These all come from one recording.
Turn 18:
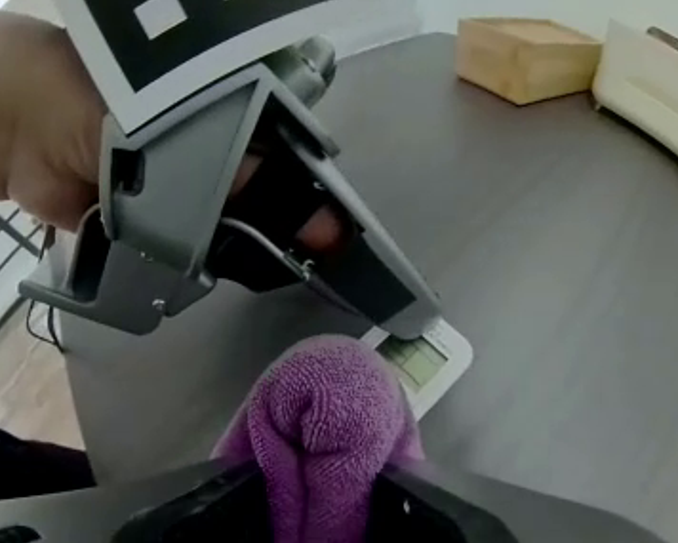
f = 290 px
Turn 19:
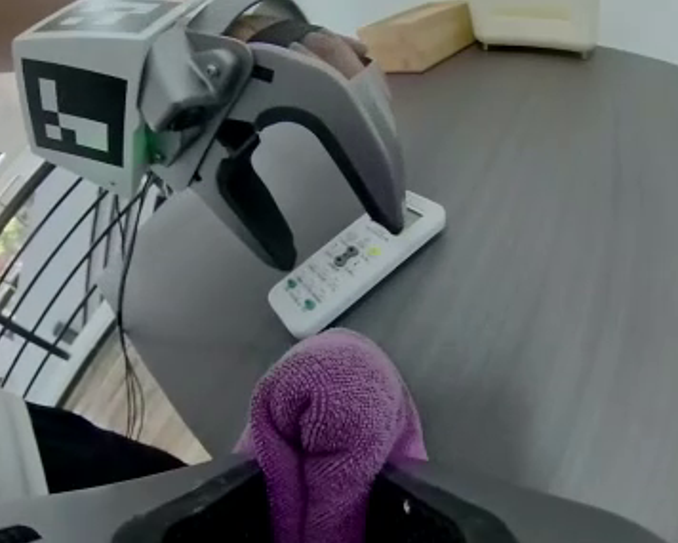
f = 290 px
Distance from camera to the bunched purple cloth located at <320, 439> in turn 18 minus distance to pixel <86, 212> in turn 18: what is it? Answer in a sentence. That's about -3.6 centimetres.
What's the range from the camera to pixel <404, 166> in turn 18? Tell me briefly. About 25.7 centimetres from the camera.
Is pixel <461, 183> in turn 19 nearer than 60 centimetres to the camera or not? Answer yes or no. yes
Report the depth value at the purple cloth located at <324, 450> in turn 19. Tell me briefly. Approximately 7.1 centimetres.
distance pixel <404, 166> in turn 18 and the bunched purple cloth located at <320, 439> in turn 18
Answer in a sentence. I'd say 24.8 centimetres.
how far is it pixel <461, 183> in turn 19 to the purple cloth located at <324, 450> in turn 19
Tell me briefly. Straight line: 22.7 centimetres.
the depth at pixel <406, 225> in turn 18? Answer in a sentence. It's 21.6 centimetres away.
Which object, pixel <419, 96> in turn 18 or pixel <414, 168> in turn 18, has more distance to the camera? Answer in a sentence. The farther one is pixel <419, 96> in turn 18.
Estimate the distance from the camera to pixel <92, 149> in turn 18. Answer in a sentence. The depth is 7.4 centimetres.
